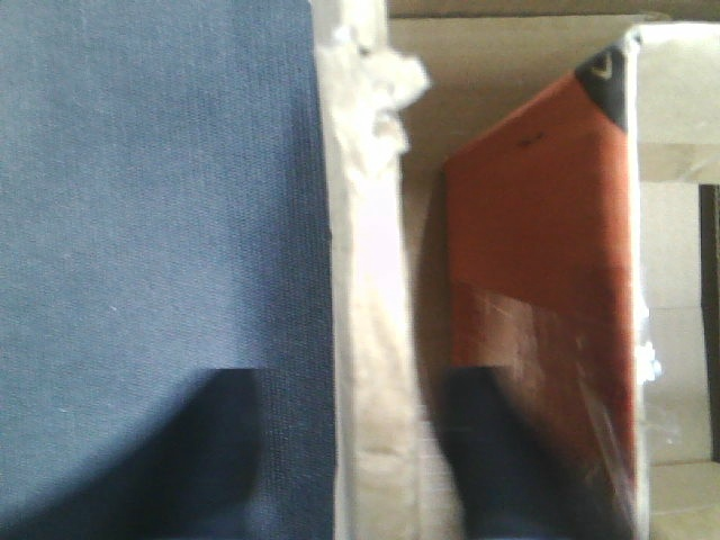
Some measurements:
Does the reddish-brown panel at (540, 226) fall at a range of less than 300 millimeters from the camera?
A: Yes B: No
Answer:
A
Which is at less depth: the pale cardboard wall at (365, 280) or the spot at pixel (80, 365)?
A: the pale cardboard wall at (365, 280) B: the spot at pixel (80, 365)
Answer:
A
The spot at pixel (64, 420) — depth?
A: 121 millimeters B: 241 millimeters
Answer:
B
